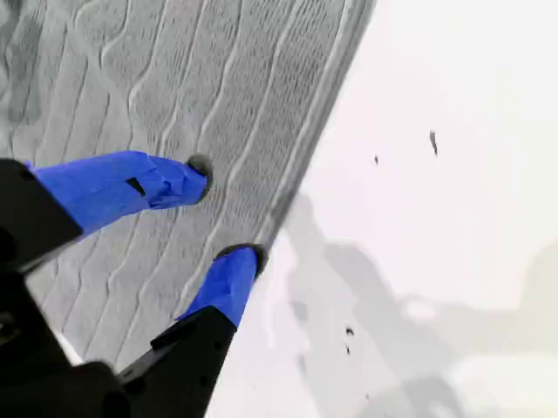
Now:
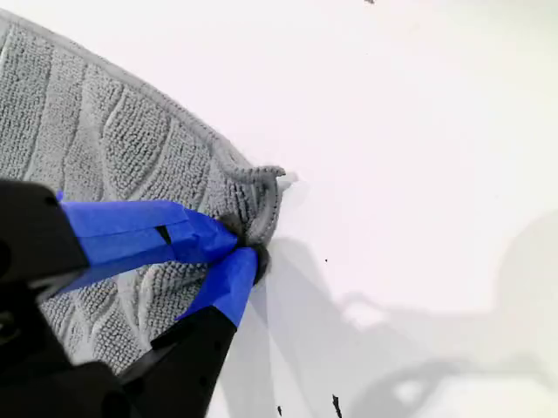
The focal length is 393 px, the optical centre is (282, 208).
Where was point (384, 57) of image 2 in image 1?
out of view
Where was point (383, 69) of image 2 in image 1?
out of view
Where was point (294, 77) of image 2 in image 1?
out of view
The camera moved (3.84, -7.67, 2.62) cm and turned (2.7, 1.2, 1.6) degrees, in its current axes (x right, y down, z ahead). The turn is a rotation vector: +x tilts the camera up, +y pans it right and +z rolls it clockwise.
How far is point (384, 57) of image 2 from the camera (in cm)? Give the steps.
Match in image 1: out of view, so can't triangulate
Depth by eye ≈ 13.2 cm
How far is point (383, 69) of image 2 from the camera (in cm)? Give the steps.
Match in image 1: out of view, so can't triangulate
Depth by eye ≈ 13.2 cm
